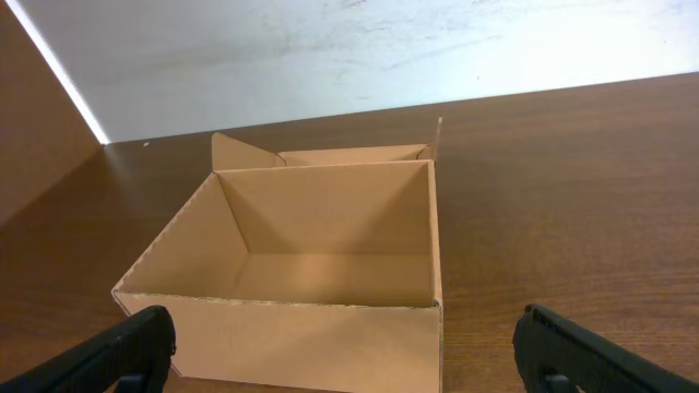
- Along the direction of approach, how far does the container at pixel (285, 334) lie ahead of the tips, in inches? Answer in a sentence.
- The forward offset of the container at pixel (285, 334) from the gripper's fingertips along the gripper's pointing direction is 3.1 inches.
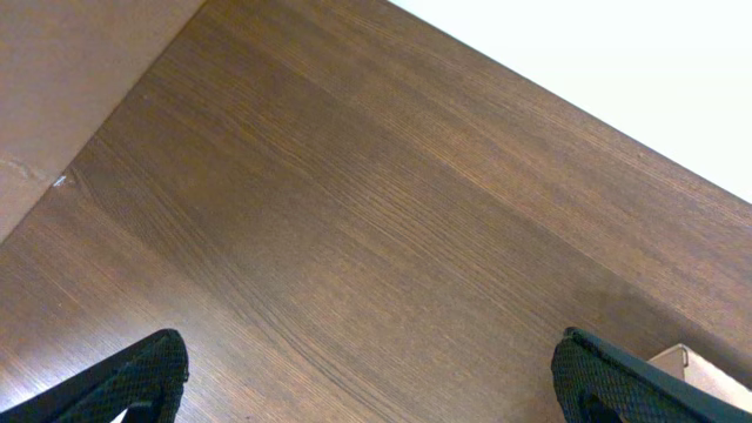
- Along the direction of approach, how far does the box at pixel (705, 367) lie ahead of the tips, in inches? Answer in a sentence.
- The forward offset of the box at pixel (705, 367) from the gripper's fingertips along the gripper's pointing direction is 7.2 inches.
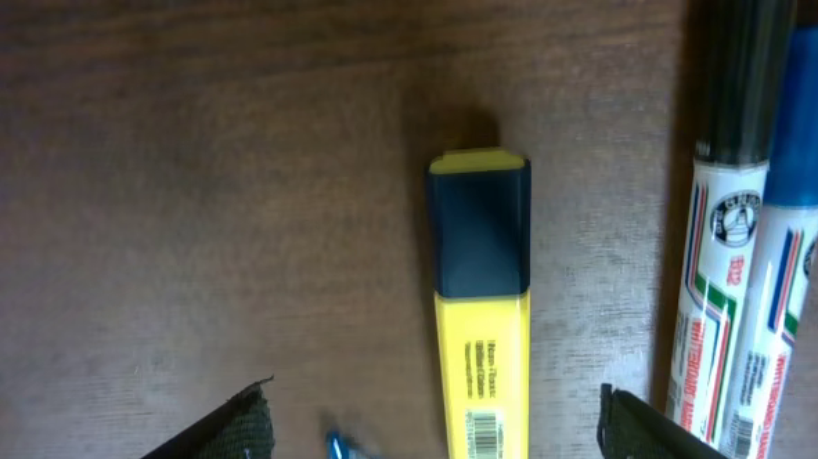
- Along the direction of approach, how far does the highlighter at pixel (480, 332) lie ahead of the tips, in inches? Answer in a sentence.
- The forward offset of the highlighter at pixel (480, 332) from the gripper's fingertips along the gripper's pointing direction is 1.1 inches.
